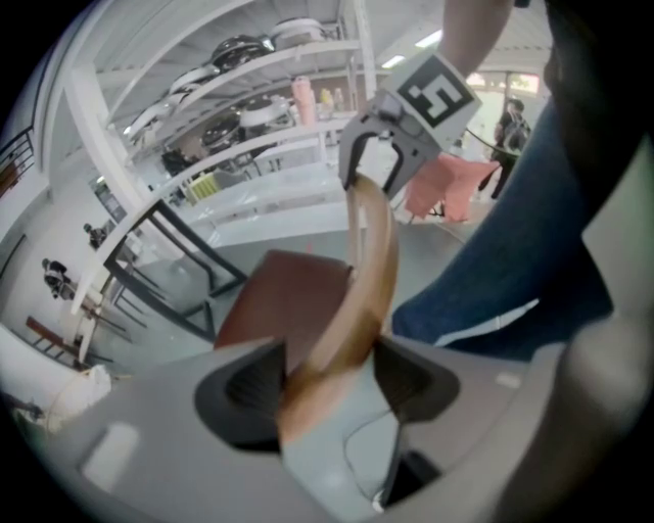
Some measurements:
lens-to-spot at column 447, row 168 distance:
76.2 centimetres.
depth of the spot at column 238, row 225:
172.6 centimetres.
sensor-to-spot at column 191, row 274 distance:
115.0 centimetres.
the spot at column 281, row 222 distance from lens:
160.0 centimetres.
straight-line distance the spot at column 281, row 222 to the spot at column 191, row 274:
104.0 centimetres.
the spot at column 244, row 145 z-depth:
70.7 centimetres.
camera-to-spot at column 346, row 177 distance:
19.9 centimetres.
